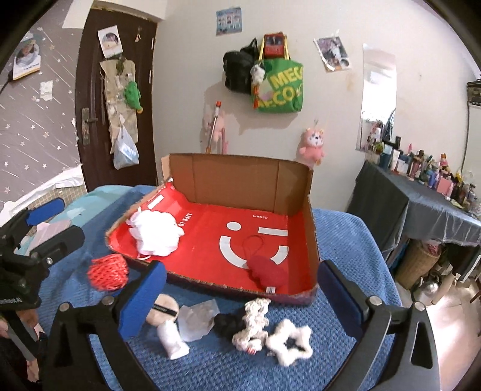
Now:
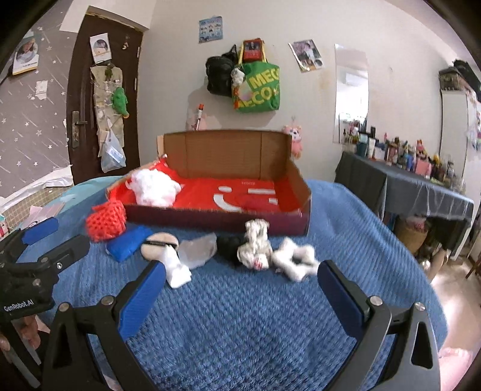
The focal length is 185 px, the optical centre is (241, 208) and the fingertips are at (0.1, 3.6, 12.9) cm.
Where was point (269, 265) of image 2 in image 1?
[262, 347]
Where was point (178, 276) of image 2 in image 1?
[177, 353]
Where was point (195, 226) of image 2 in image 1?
[197, 286]
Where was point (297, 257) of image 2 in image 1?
[291, 340]
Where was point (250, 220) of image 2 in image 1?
[251, 300]
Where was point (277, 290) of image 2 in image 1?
[265, 372]
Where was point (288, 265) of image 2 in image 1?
[279, 352]
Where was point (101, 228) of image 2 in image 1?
[103, 282]
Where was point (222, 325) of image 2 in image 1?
out of view
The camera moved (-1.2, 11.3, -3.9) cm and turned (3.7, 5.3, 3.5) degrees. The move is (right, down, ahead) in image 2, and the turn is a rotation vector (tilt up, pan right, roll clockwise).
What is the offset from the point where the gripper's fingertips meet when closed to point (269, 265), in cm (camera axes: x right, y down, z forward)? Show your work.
Match in image 1: (262, 347)
Lens distortion: too large to triangulate
Estimated depth: about 21.0 cm
Right of the camera: about 3.3 cm
Down from the camera: about 6.7 cm
From the fingertips = (right, down, depth) - fingertips = (3.3, 6.7, 21.0) - (0.1, 3.6, 12.9) = (3.2, 3.1, 8.1) cm
Between the fingers? no
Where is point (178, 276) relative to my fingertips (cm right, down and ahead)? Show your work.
Match in image 1: (177, 353)
Lens distortion: too large to triangulate
Estimated depth: about 17.8 cm
Right of the camera: about -6.6 cm
Down from the camera: about 7.2 cm
From the fingertips = (right, down, depth) - fingertips = (-6.6, 7.2, 17.8) - (0.1, 3.6, 12.9) = (-6.7, 3.6, 4.9) cm
Between the fingers? no
